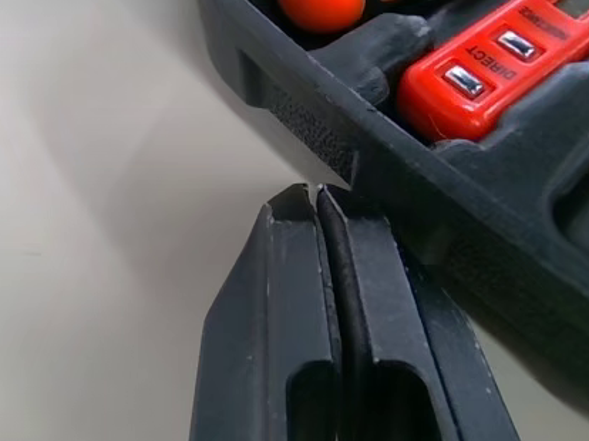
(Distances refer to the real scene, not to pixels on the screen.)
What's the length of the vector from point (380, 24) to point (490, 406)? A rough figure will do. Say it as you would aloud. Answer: Seven centimetres.
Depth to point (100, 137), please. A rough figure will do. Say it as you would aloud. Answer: Eleven centimetres.
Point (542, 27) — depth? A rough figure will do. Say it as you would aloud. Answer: Ten centimetres.
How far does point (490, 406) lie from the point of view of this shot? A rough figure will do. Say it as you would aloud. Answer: Six centimetres.
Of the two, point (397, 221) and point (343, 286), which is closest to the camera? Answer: Point (343, 286).
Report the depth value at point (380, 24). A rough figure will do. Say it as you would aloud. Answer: Ten centimetres.
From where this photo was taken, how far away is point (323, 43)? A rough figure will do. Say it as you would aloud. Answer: Twelve centimetres.
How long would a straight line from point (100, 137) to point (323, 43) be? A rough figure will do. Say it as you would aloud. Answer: Five centimetres.
